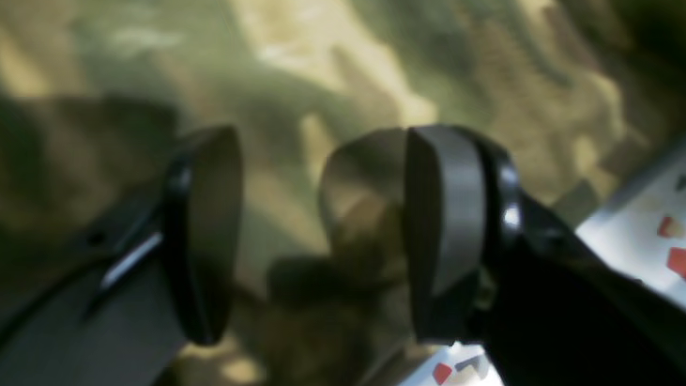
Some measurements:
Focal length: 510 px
Work out how far point column 282, row 121 is from the camera's viewpoint.
It's about 13.0cm away.
distance from camera to point column 250, row 66?
It's about 13.0cm away.
how far between point column 250, row 66 and point column 405, row 378
9.2cm
Tell me the distance between the camera and point column 131, row 301.
Somewhere near 8.2cm.
Please identify which of point column 615, row 243 and point column 405, row 378 is nearest the camera.
Point column 405, row 378 is nearer the lens.
